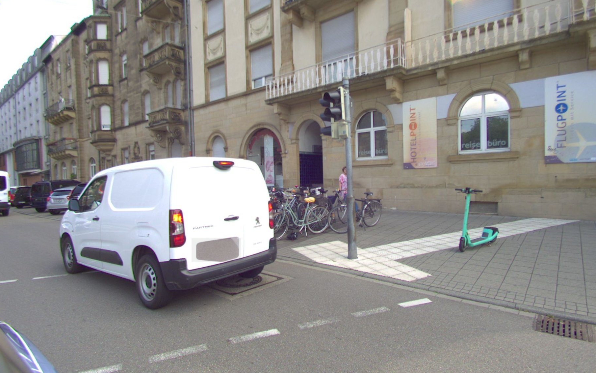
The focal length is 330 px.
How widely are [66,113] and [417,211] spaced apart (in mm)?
33639

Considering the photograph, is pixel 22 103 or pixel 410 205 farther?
pixel 22 103

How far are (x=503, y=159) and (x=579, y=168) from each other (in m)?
1.63

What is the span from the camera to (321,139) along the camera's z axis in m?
15.8

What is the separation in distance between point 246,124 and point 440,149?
9304 mm

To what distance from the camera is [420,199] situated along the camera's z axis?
11042 mm

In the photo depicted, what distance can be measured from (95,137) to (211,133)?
14.5m

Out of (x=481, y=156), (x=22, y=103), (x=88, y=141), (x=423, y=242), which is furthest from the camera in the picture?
(x=22, y=103)

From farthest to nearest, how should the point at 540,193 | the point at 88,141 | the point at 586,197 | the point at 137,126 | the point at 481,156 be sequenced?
the point at 88,141
the point at 137,126
the point at 481,156
the point at 540,193
the point at 586,197

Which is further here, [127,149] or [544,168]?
[127,149]

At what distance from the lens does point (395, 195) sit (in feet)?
38.0

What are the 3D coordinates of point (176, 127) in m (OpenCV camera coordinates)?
(-7.35, -3.44, 19.58)

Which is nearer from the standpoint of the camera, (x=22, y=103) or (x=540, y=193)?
(x=540, y=193)

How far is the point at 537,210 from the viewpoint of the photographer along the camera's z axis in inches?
357

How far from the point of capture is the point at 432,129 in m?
10.7

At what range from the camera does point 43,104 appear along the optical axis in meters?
40.9

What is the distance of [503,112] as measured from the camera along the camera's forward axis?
31.8 feet

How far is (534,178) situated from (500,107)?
218 cm

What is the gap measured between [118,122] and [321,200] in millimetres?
23956

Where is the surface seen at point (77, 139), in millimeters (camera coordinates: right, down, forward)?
(-21415, -4398, 31193)

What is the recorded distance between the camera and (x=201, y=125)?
739 inches

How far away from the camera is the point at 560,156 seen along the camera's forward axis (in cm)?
870

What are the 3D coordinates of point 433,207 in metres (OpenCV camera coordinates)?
(4.39, 0.65, 10.77)
